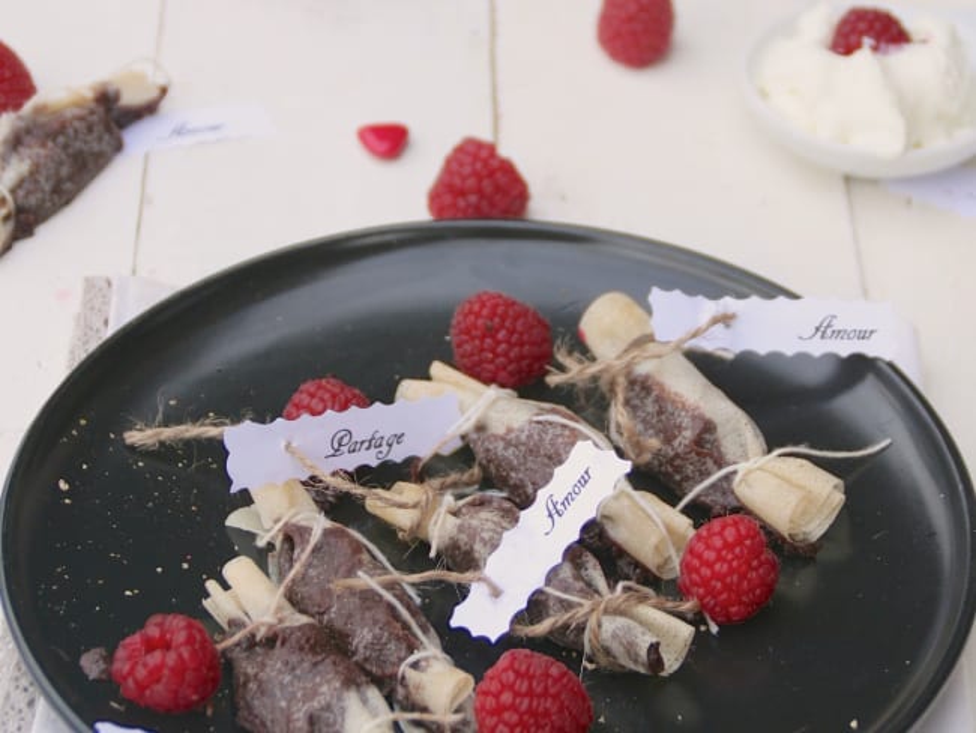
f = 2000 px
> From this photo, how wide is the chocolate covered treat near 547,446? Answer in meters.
roughly 0.021 metres
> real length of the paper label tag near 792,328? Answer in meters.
I'd guess 0.055 metres.
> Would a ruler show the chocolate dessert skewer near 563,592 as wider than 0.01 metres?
yes
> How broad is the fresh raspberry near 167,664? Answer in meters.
Somewhere near 0.019 metres.
